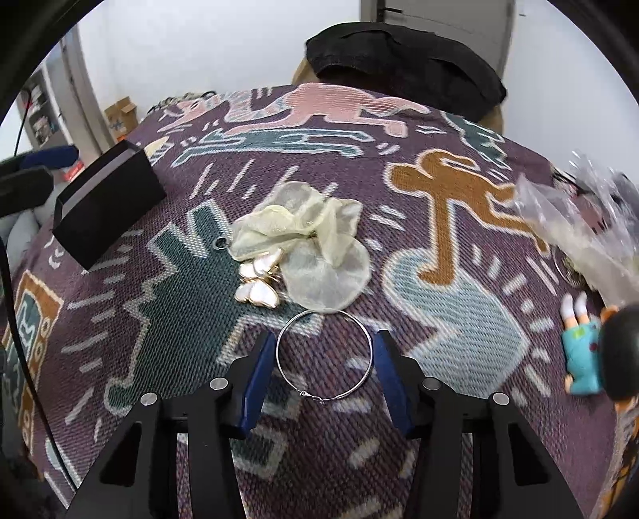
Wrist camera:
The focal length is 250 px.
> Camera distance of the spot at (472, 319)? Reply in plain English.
The camera is separated from the spot at (472, 319) by 130 mm.
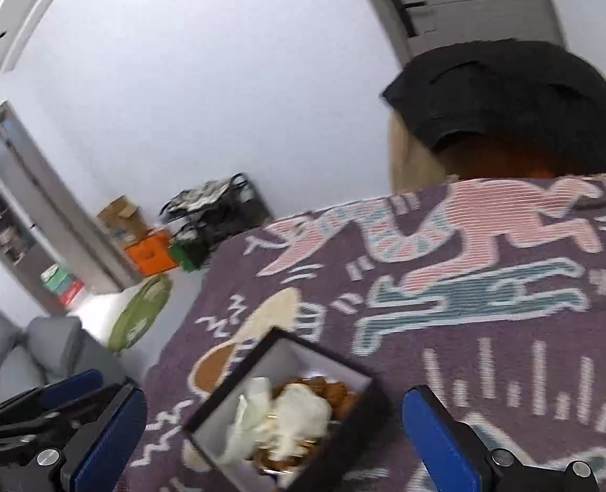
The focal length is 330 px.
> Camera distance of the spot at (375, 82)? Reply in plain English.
The camera is separated from the spot at (375, 82) by 1395 mm.
